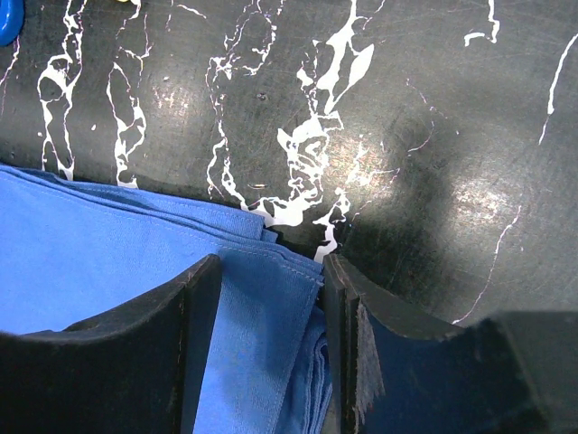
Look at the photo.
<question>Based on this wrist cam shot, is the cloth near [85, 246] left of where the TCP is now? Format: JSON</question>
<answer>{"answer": true}</answer>
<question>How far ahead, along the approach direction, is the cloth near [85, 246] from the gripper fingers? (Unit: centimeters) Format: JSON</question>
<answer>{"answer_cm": 1.7}</answer>
